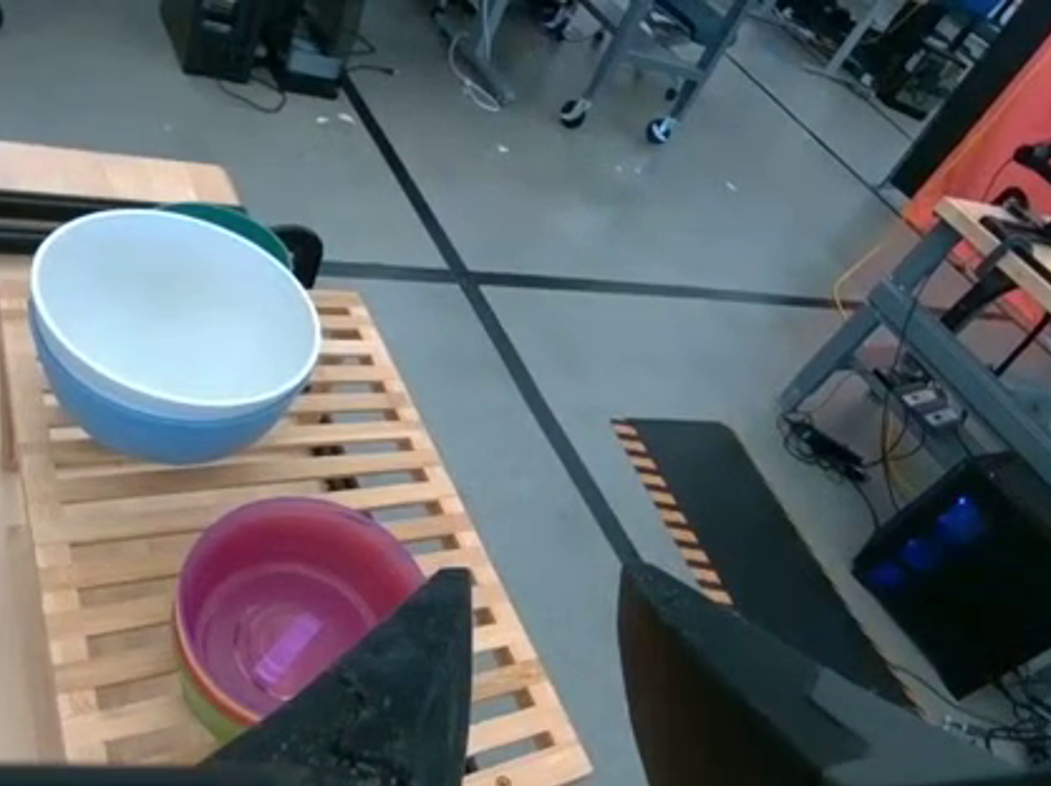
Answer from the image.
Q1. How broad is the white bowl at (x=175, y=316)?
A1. 14.6 centimeters.

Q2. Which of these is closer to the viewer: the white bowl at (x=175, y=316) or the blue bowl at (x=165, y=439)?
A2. The blue bowl.

